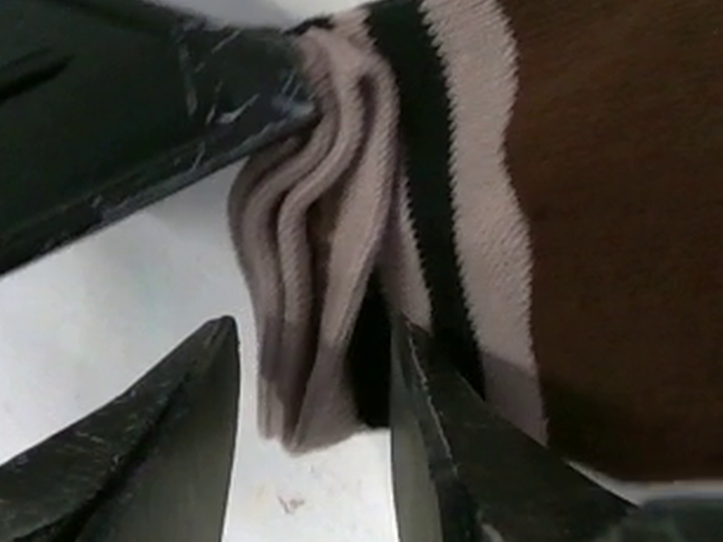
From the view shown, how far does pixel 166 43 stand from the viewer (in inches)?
5.16

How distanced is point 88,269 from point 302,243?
86mm

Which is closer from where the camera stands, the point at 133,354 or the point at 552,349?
the point at 552,349

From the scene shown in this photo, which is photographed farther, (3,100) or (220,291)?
(220,291)

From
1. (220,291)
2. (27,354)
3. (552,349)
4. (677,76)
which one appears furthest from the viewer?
(27,354)

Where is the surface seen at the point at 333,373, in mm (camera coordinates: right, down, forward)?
(-5, 17, 152)

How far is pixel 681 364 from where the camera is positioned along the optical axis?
0.406 feet

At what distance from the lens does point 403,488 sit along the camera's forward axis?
0.138m

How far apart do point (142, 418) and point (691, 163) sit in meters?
0.073

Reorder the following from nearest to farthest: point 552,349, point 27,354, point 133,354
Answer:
point 552,349 → point 133,354 → point 27,354

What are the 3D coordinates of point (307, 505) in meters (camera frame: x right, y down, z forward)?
(-0.011, 0.047, 0.189)

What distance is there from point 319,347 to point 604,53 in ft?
0.218

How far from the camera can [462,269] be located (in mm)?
141

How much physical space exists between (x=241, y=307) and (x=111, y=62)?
2.67 inches

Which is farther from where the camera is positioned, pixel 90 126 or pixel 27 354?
pixel 27 354

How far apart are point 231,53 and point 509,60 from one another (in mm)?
40

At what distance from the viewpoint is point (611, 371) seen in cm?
13.0

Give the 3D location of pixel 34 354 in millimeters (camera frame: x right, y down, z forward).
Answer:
(-86, 22, 243)

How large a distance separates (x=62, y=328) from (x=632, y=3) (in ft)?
0.545

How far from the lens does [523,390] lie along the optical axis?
140mm

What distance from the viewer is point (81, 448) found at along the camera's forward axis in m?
0.092

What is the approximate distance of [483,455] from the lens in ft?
0.301

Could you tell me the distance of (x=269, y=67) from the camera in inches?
5.34
